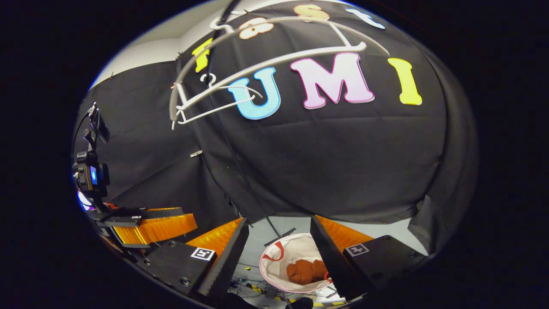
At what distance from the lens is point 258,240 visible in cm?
93.5

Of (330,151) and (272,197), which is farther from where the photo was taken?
(272,197)

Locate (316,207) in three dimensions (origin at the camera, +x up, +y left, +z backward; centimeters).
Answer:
(-40.9, -29.7, -90.4)

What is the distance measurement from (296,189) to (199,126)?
2.885 feet

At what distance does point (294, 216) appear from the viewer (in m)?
1.108

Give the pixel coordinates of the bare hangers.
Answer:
(222, 106)

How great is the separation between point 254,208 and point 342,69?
4.459ft

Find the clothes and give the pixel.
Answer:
(306,271)

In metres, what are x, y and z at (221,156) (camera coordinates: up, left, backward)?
(0.012, 0.414, -0.996)

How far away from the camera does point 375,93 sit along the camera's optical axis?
0.414m

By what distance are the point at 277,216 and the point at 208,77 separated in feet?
4.282

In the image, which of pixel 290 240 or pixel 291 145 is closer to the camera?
pixel 290 240

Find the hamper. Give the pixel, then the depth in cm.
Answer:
[283,251], 50.6 cm

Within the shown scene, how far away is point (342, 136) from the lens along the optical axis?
59.0 centimetres

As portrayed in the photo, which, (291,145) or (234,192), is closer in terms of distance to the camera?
(291,145)

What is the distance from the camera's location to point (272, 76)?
574 mm

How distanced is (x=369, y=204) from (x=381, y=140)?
19.48 inches

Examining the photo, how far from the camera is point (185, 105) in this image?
0.611ft

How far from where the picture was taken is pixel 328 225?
0.111m

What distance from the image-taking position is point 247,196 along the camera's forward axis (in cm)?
115.6
